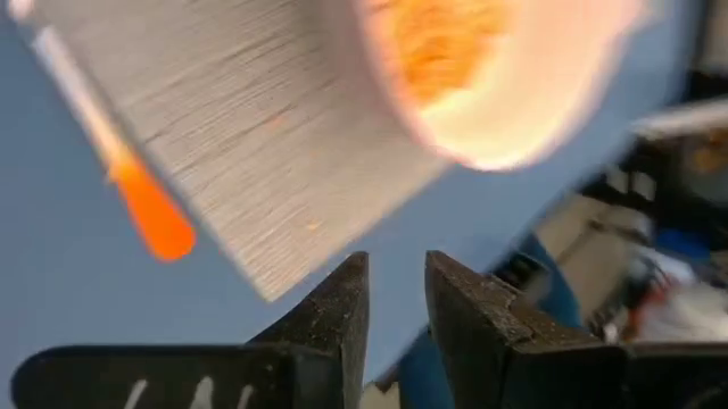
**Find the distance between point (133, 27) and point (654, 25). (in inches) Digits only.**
17.9

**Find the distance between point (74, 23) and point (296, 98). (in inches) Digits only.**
3.6

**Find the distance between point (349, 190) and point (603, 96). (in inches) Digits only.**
11.4

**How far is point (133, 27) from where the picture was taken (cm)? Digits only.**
14.4

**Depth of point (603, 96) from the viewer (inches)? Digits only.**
14.0

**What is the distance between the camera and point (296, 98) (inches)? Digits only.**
7.4

